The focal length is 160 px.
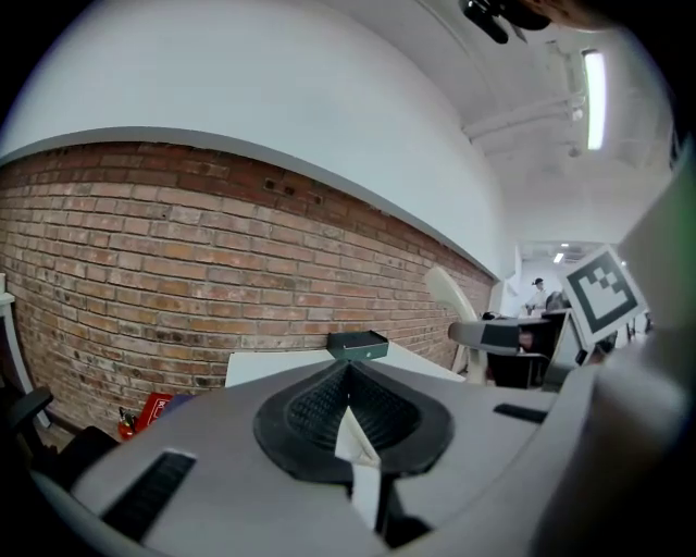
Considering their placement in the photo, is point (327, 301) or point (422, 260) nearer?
point (327, 301)

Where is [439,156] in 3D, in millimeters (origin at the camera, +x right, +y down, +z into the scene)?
(615, -821, 863)

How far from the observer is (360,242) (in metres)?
0.75

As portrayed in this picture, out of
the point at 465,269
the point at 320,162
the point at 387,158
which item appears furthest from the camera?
the point at 465,269

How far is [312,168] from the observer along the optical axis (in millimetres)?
484

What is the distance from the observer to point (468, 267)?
4.849 feet

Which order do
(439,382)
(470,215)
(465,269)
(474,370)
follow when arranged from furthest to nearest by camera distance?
(465,269)
(470,215)
(474,370)
(439,382)

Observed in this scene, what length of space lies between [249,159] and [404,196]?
65.4 cm

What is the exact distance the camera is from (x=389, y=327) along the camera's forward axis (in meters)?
0.90

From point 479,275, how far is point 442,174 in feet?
4.81

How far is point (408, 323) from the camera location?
993mm

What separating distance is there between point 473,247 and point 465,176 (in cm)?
62.3

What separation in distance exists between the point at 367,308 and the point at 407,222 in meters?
0.51

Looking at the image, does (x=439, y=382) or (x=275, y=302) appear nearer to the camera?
(x=439, y=382)

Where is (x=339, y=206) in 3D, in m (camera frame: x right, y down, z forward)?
(-0.035, -0.316, 0.678)

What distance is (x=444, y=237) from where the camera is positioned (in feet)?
3.05

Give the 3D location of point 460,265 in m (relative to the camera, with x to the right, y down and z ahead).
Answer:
(1.052, -0.118, 1.360)

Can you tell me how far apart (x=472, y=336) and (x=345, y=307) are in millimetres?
616

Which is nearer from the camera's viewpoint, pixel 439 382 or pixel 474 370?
pixel 439 382

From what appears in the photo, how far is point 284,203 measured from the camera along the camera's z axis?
0.56 meters

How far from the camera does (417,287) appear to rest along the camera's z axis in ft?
3.30

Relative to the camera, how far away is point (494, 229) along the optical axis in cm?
164.2

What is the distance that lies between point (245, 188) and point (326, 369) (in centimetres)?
64.1
